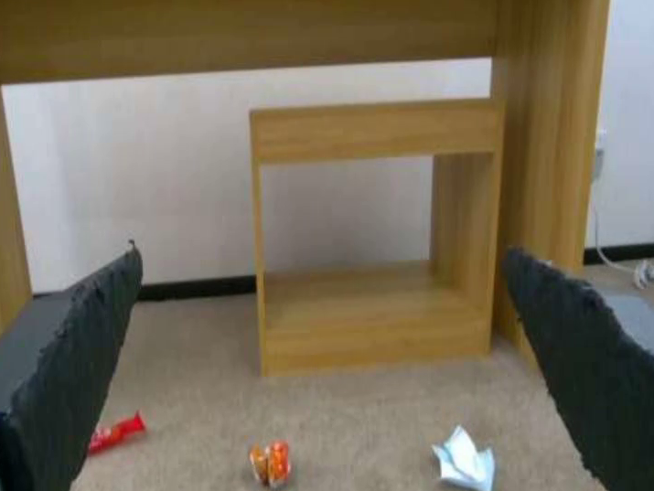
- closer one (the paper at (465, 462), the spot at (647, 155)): The paper at (465, 462)
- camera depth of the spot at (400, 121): 102.9 cm
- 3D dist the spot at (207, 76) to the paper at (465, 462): 113.4 cm
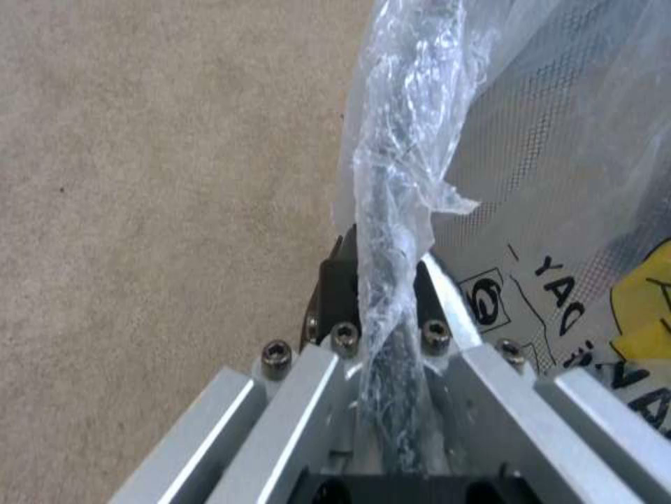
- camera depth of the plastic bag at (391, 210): 10.2 cm
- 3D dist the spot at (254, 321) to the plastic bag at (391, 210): 30.4 cm
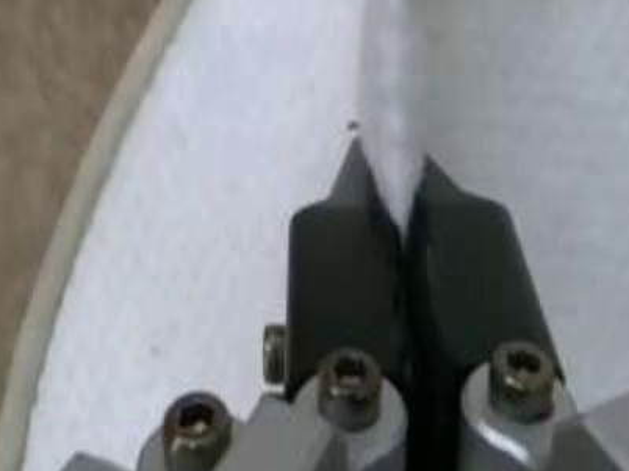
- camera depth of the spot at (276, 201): 16.0 cm
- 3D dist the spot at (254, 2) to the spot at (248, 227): 3.7 cm
